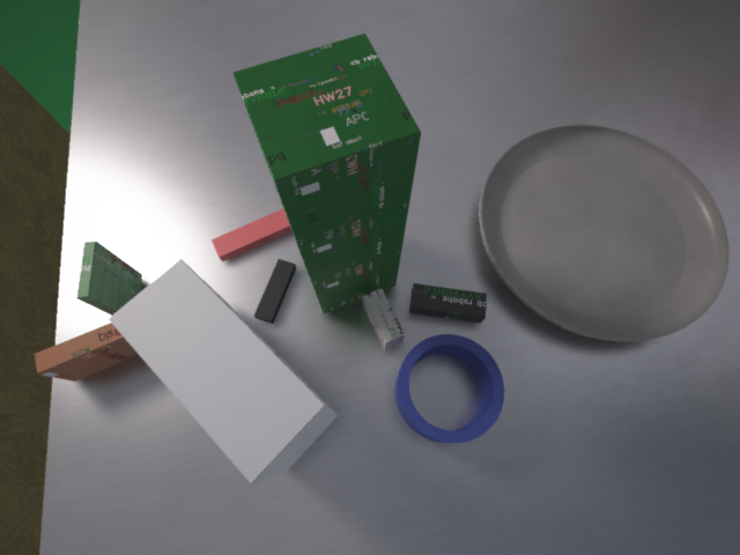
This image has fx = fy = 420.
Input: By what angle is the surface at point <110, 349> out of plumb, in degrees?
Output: about 2°
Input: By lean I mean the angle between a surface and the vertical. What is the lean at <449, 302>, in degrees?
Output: about 90°
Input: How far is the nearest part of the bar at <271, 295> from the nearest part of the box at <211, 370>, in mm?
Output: about 10 mm
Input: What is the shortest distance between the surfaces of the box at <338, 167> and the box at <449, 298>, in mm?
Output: about 18 mm
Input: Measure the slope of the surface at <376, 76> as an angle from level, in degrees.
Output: about 0°
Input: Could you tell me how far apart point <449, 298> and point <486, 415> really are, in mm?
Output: about 121 mm
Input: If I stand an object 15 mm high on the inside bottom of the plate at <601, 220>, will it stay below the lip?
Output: yes
